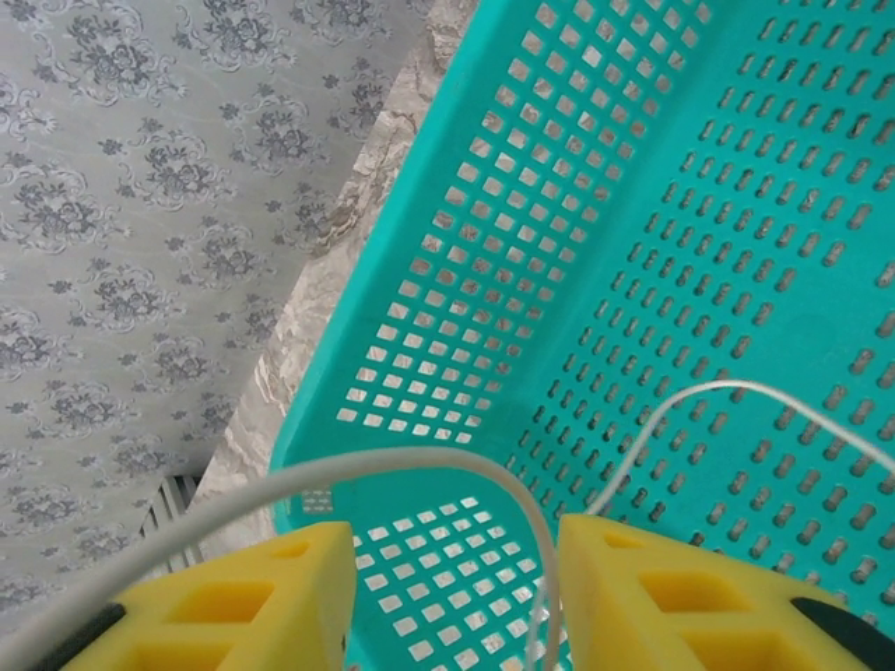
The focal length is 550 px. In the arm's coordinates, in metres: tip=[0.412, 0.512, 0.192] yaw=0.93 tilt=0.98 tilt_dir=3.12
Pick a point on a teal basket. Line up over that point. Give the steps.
Teal basket: pixel (418, 278)
Going straight down, the gripper lands at: (729, 516)
Offset right in the picture ~ -0.082 m
Offset up in the picture ~ 0.097 m
Picture right, in the arm's axes = (cos(yaw), sin(yaw)) = (cos(0.93), sin(0.93)) = (0.598, 0.802)
Picture up, in the arm's axes = (-sin(yaw), cos(yaw)) = (-0.802, 0.598)
Move = offset right * picture right + offset up * picture up = -0.082 * (0.598, 0.802) + 0.097 * (-0.802, 0.598) = (-0.127, -0.008) m
Goal = tip + move = (0.412, 0.512) + (-0.127, -0.008) = (0.285, 0.504) m
Length of the move = sqrt((-0.127)**2 + (-0.008)**2) = 0.127 m
Already lined up (within 0.02 m)? 0.127 >= 0.02, so no
